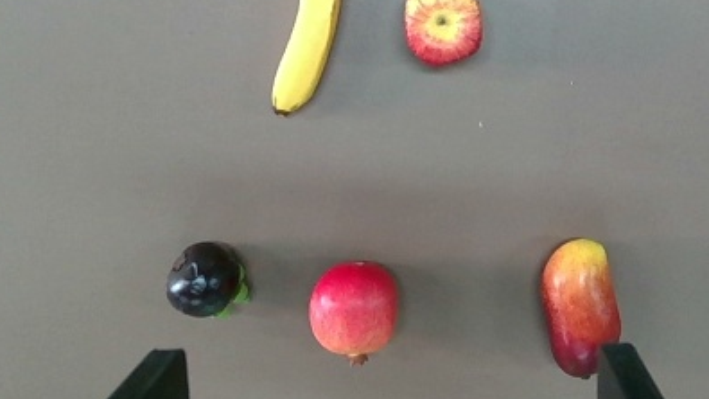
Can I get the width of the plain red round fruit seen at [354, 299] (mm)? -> 72 millimeters
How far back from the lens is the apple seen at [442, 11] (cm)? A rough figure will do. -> 56 centimeters
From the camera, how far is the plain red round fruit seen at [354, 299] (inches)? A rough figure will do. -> 23 inches
